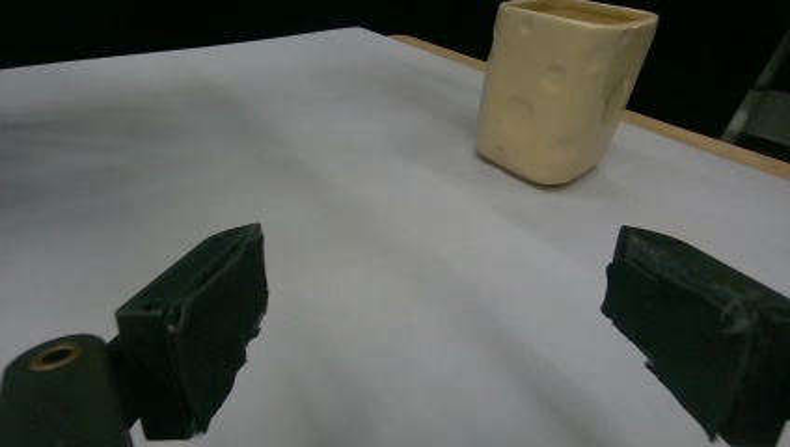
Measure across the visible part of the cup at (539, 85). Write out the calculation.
Actual size ≈ 9.8 cm
Edge pixels: (485, 73), (624, 105)
Apparent size = √((624 - 485)² + (105 - 73)²) = 143 px
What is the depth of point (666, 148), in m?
0.36
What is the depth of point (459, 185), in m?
0.29
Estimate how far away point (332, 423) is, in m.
0.15
